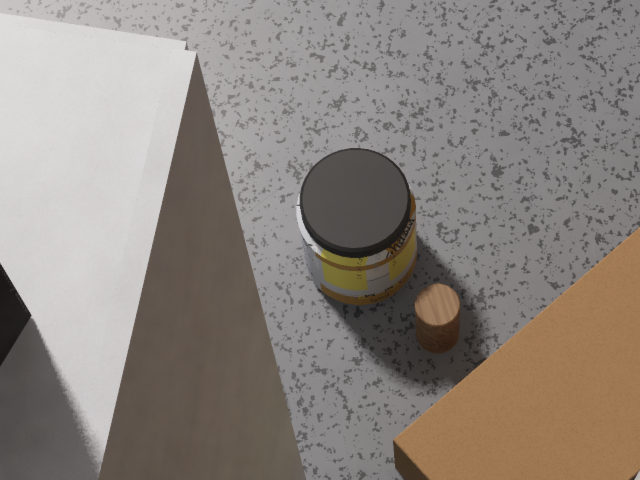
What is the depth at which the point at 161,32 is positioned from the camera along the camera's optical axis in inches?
56.60

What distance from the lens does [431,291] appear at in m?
1.300

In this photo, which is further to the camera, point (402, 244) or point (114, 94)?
point (402, 244)

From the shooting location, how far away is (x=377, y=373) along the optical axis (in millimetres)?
1346

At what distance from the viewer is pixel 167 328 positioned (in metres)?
0.745

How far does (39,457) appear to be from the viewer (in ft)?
2.197

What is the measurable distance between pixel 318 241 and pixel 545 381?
16.3 centimetres

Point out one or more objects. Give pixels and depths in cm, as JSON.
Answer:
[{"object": "cylinder", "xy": [437, 318], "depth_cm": 129.4}]

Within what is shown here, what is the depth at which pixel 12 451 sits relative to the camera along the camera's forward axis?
2.201 ft

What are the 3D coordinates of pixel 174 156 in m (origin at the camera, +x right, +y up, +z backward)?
(-0.049, 0.028, -0.706)

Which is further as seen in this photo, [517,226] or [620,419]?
[517,226]

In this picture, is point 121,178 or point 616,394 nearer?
point 121,178

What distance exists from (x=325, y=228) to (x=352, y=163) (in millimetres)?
46

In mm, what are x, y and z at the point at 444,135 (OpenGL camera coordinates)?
(84, 70, -1400)

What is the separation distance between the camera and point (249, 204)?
139.1cm

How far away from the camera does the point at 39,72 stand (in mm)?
716

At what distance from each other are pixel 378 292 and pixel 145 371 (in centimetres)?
63.0

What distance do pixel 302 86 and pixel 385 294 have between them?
166mm
